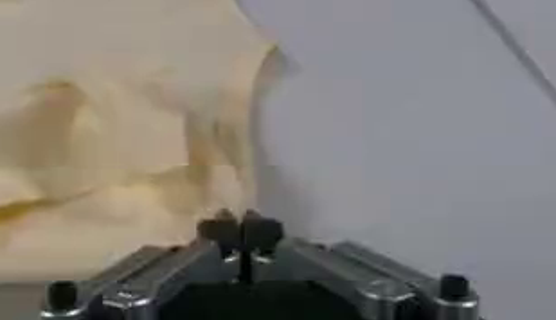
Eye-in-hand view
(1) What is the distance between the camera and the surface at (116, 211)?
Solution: 0.26 metres
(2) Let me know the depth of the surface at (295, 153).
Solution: 0.32 metres
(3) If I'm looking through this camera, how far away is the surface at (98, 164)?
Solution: 0.28 metres
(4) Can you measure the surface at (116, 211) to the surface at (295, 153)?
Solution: 0.10 metres
